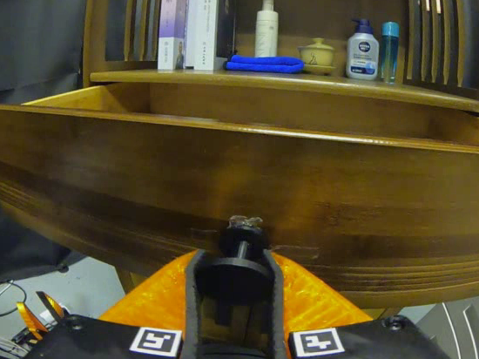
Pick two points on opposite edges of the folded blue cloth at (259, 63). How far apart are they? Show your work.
True span ≈ 13.4 cm
Opposite edges: (226, 62), (303, 66)
Apparent span = sqrt((303 - 226)^2 + (66 - 62)^2) = 77 px
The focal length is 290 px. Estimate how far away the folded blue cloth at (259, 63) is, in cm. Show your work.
Distance = focal length * true span / apparent span = 290 * 13.4 / 77 = 50.5 cm
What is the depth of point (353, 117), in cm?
39.1
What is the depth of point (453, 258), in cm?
13.8
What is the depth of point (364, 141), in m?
0.123
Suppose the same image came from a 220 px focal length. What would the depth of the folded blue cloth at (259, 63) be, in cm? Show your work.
Distance = focal length * true span / apparent span = 220 * 13.4 / 77 = 38.3 cm
